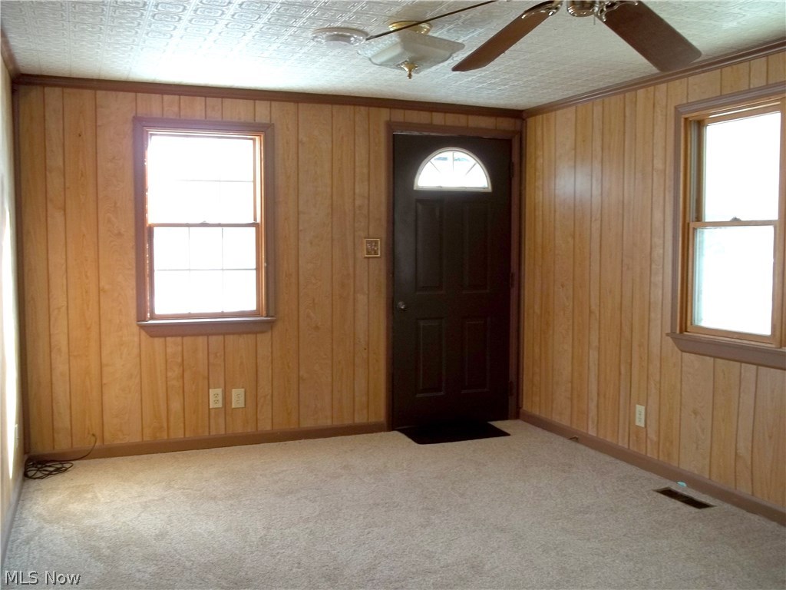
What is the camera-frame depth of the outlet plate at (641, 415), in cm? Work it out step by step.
Edge pixels: (640, 404), (640, 427)
True span across the view ≈ 13.3 cm
Span in pixels = 427 − 404 = 23 px
Focal length ≈ 750 px
Depth = focal length × true span / span in pixels = 750 × 13.3 / 23 = 433.7 cm
